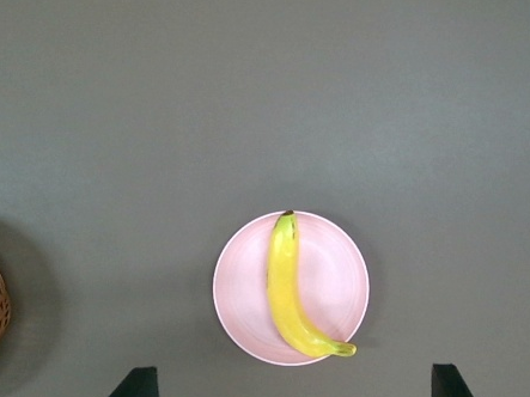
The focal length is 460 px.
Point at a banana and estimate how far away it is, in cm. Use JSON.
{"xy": [288, 293], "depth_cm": 57.4}
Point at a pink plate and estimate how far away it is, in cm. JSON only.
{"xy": [329, 275], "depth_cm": 60.7}
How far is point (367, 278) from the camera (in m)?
0.612
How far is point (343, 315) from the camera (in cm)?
60.3
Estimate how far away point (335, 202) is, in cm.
61.0
